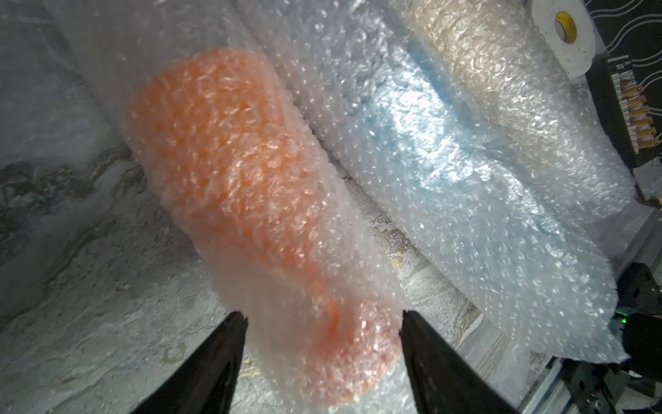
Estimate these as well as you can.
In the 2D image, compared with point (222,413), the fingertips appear higher.
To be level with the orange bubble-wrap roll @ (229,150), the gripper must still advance 3.4 cm.
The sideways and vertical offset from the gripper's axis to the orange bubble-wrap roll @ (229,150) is 4.1 cm left and 6.0 cm up.
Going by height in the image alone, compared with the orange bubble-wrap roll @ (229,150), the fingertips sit lower.
